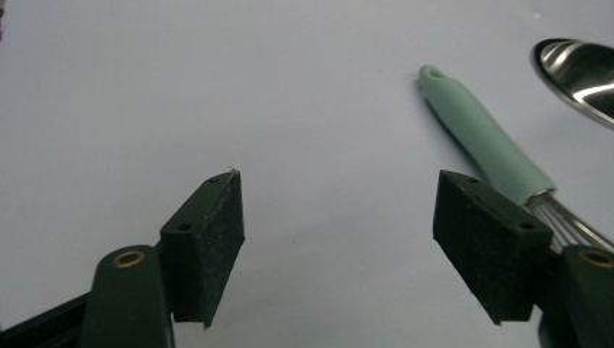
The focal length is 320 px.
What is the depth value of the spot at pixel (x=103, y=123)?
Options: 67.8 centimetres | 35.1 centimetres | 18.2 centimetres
18.2 centimetres
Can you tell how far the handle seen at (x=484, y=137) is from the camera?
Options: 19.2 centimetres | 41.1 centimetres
19.2 centimetres
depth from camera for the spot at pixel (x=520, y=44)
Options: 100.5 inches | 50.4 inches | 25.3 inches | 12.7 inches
12.7 inches
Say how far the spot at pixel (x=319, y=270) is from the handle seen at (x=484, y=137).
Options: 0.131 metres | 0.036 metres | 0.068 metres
0.131 metres
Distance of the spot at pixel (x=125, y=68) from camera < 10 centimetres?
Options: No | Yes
No
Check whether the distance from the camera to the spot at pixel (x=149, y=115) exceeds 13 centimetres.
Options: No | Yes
Yes
